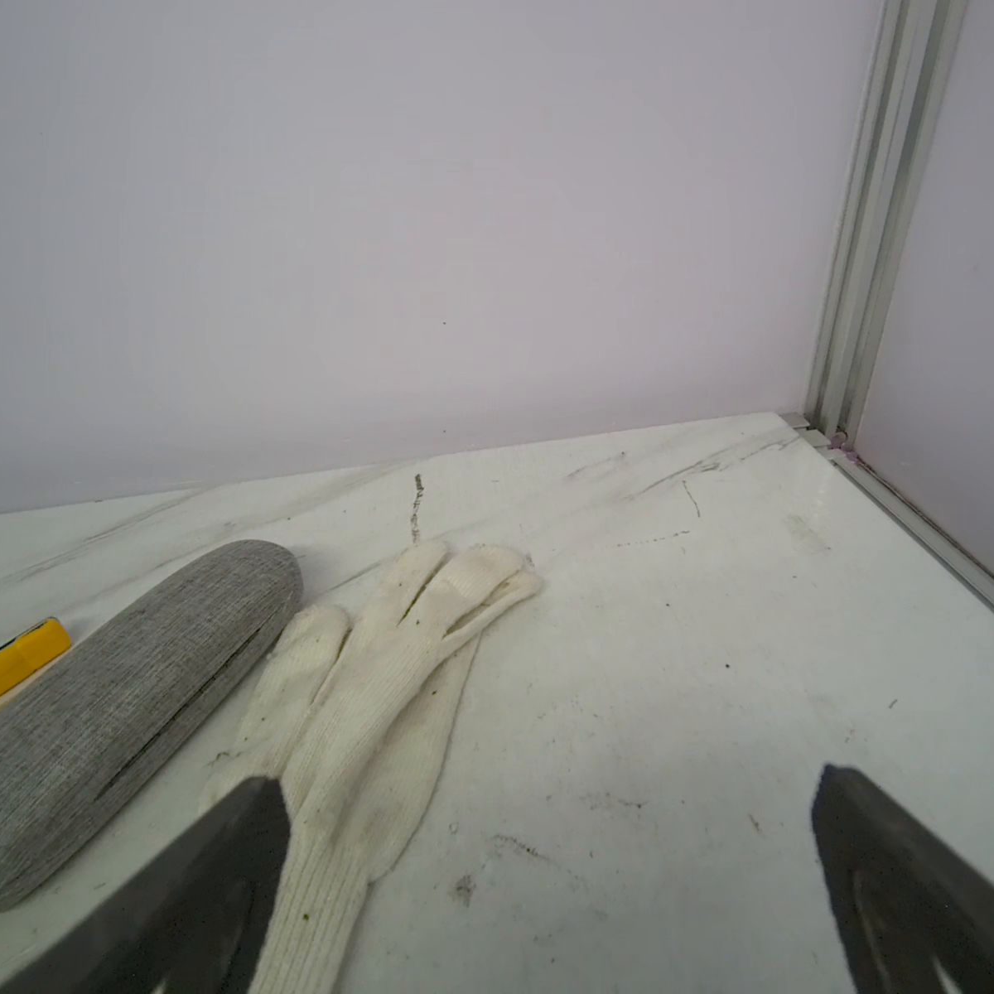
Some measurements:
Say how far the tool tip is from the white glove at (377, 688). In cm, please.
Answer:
14.5 cm
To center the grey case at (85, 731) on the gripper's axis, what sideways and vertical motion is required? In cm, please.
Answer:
Left by 15.8 cm / down by 7.4 cm
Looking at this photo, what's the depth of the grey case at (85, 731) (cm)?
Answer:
19.5 cm
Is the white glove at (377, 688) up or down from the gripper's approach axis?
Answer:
Down
